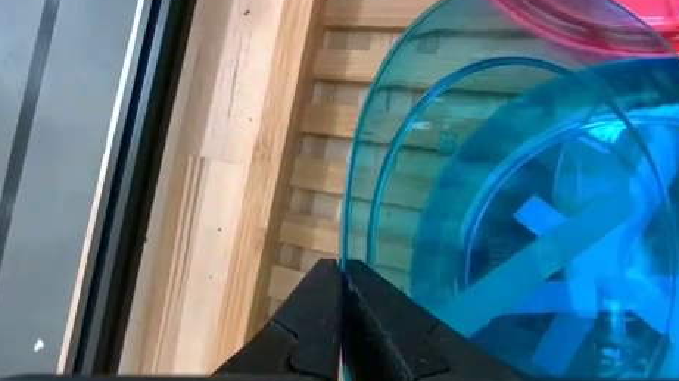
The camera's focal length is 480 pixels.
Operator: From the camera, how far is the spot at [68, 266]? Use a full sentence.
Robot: The camera sees the spot at [68, 266] at a depth of 141.0 cm.
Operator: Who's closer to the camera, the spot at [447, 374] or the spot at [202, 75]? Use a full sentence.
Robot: Between the spot at [202, 75] and the spot at [447, 374], the nearer to the camera turns out to be the spot at [447, 374].
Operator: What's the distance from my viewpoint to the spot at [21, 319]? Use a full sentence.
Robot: The distance from the camera to the spot at [21, 319] comes out to 145.5 cm.
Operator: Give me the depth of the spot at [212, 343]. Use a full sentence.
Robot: By my estimate, the spot at [212, 343] is 23.3 cm from the camera.
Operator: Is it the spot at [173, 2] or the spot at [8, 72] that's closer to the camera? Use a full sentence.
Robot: Of the two, the spot at [173, 2] and the spot at [8, 72], the one nearest the camera is the spot at [173, 2].
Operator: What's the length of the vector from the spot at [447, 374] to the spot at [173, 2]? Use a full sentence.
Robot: The direct distance between the spot at [447, 374] and the spot at [173, 2] works out to 24.9 cm.
